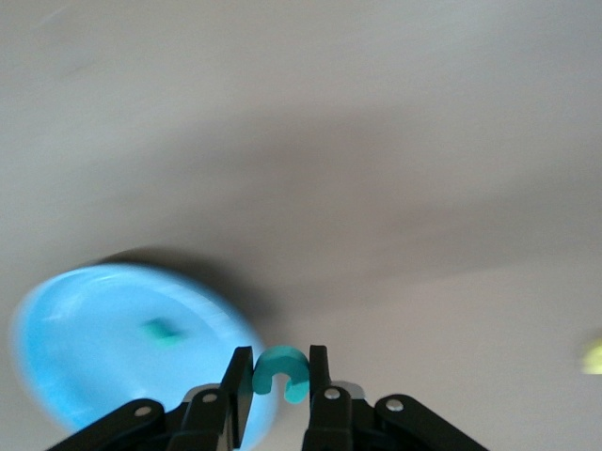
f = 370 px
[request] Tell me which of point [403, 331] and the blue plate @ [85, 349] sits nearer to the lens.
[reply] Should be point [403, 331].
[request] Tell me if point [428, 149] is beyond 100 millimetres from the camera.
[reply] yes
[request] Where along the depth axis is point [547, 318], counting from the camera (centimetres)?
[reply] Estimated at 23.5 centimetres.
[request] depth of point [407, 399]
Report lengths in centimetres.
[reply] That's 11.1 centimetres.
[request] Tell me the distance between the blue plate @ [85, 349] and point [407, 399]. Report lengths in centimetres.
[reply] Estimated: 28.2 centimetres.
